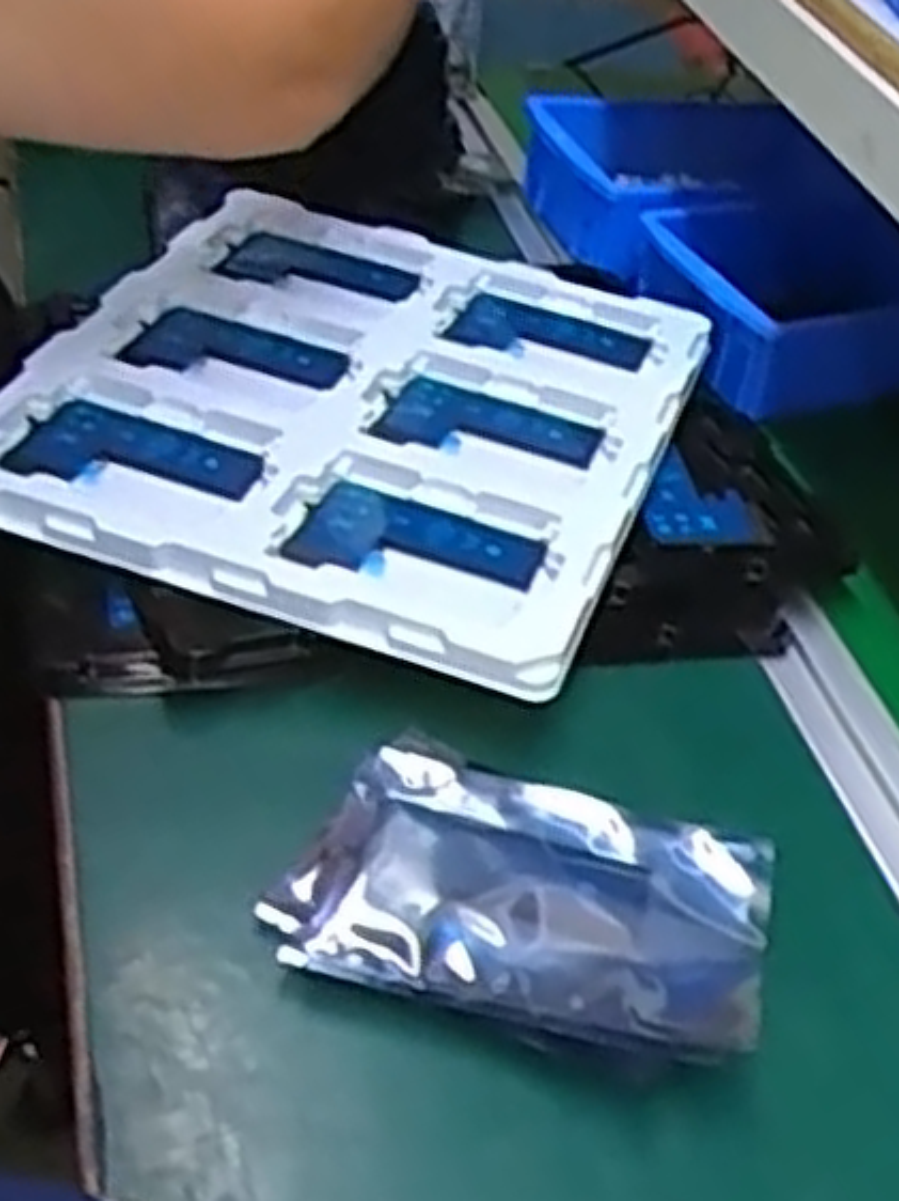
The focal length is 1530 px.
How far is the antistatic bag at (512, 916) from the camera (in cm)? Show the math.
Edge pixels: (254, 903), (760, 1028)
True span ≈ 17.7 cm
Span in the image = √((760 − 254)² + (1028 − 903)²) = 521 px
Distance = focal length × true span ÷ span in the image = 1530 × 17.7 ÷ 521 = 52.0 cm
